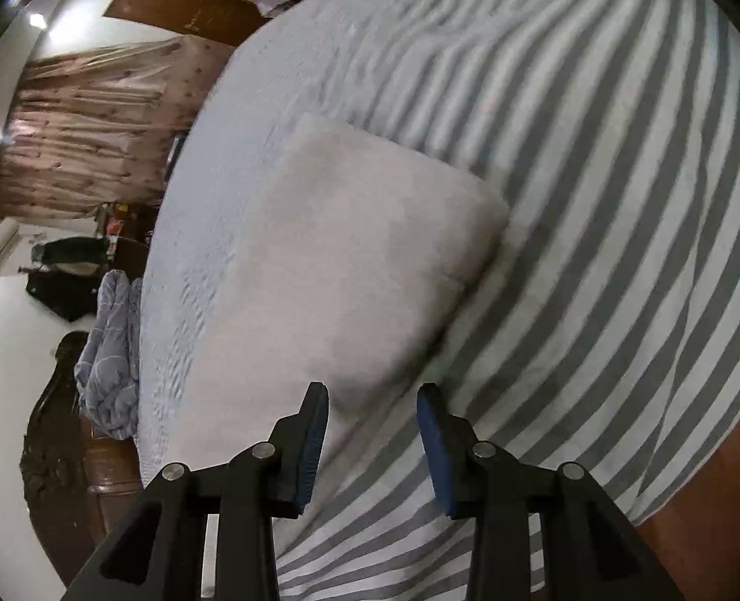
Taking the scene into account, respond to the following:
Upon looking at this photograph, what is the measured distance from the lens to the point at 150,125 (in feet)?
7.190

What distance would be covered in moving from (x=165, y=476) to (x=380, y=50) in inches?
8.68

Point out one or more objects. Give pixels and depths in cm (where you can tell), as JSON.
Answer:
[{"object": "striped bedsheet", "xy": [597, 223], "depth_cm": 6.6}, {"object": "pale pants", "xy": [351, 269]}]

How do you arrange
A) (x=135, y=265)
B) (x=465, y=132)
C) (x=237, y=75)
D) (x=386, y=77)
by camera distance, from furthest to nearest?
(x=135, y=265)
(x=237, y=75)
(x=386, y=77)
(x=465, y=132)

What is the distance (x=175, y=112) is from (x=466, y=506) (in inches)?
142.33

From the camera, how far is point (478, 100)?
9.6 centimetres

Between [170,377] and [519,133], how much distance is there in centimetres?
49.1

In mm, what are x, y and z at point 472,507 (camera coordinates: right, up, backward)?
(26, -51, -61)

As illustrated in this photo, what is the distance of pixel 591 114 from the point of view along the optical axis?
0.065m

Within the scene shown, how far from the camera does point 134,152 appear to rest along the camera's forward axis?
7.417 feet

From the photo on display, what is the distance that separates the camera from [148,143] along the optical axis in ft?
7.585

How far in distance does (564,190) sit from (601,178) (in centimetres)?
1.3

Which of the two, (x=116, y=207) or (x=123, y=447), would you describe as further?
(x=116, y=207)

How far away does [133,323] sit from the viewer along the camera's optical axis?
46.77 inches

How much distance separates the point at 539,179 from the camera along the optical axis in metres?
0.079

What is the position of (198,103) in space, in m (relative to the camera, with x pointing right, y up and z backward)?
(-1.769, 2.069, -2.359)

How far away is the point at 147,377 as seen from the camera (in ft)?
2.237

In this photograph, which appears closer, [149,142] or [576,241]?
[576,241]
